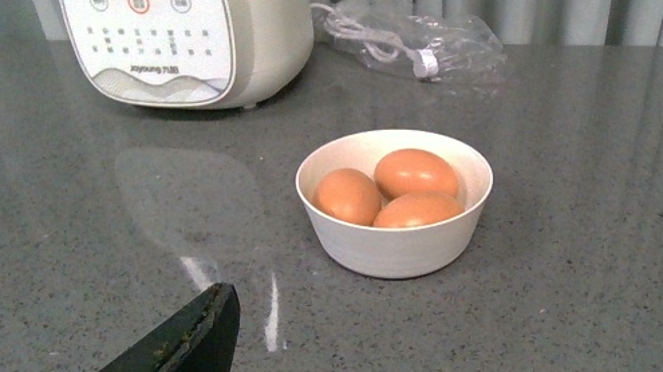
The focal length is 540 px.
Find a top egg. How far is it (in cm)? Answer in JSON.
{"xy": [405, 171], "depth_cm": 34.8}
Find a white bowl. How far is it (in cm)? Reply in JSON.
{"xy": [395, 253], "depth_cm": 29.3}
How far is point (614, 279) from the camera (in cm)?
31.5
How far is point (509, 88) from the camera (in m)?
0.589
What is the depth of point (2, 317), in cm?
28.8
